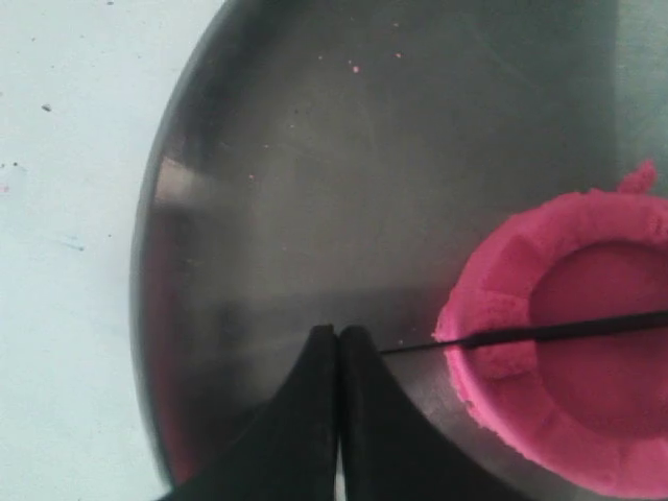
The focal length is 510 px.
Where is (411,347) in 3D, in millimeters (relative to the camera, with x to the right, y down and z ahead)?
(21, 32, 141)

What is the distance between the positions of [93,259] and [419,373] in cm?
10.1

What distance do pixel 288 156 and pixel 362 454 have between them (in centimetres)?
9.9

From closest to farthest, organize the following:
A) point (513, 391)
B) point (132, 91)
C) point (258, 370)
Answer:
1. point (513, 391)
2. point (258, 370)
3. point (132, 91)

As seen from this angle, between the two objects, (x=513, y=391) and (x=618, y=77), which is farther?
(x=618, y=77)

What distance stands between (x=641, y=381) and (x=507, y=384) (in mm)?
29

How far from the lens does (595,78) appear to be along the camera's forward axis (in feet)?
0.490

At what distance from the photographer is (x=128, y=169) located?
159 millimetres

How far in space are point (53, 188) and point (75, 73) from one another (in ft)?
0.124

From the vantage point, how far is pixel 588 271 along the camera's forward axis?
4.54 inches

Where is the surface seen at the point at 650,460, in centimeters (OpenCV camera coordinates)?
(6.5, 4.8, 10.6)

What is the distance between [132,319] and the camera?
0.496ft

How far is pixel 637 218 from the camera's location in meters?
0.114

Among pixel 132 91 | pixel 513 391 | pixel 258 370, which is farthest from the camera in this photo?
pixel 132 91

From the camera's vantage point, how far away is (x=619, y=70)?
0.490 feet

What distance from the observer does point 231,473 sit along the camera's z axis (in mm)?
64

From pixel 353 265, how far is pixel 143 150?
7.4 cm

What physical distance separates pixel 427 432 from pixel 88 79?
0.493 ft

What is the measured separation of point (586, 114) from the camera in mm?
148

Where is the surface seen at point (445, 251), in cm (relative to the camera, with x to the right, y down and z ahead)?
(3.2, 0.6, 14.5)

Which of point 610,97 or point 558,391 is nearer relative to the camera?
point 558,391

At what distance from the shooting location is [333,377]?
0.091 m

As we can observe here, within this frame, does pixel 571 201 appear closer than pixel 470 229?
Yes
